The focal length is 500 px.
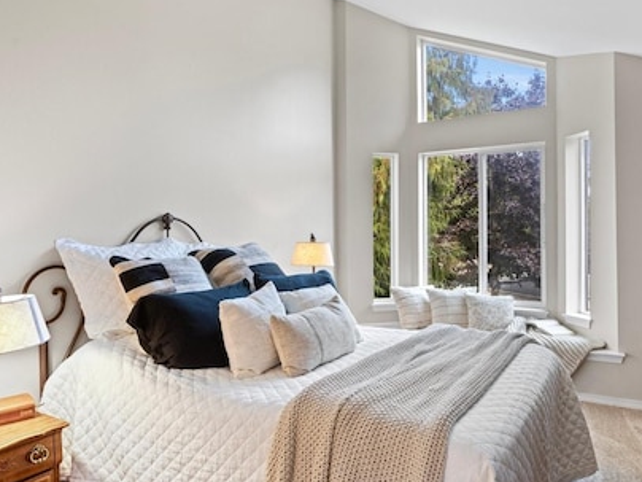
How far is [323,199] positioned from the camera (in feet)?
14.8

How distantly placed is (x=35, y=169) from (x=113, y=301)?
2.42 ft

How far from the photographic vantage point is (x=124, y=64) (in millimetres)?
2916

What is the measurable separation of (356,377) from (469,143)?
129 inches

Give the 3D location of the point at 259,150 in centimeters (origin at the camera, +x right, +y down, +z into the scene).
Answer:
(-46, -69, 387)

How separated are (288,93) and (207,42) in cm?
87

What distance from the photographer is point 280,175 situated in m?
4.06

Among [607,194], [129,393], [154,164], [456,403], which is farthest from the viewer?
[607,194]

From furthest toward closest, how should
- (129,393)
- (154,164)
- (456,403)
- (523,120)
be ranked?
(523,120), (154,164), (129,393), (456,403)

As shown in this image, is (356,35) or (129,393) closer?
(129,393)

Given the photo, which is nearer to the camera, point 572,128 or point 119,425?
point 119,425

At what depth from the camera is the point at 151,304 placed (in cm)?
232

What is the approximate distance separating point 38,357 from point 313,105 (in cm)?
289

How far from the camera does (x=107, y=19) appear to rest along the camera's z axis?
2825 millimetres

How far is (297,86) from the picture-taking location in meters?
4.25

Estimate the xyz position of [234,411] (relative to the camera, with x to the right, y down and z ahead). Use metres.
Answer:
(-0.33, 0.64, 1.93)

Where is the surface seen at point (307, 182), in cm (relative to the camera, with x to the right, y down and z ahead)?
(-11, -51, 435)

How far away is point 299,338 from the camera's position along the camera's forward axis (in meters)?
2.26

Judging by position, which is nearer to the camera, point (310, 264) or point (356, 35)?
point (310, 264)

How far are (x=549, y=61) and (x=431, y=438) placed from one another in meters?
3.80

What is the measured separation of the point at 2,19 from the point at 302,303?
77.3 inches

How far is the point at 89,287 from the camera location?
2.51 m

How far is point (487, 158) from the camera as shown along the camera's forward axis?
466cm
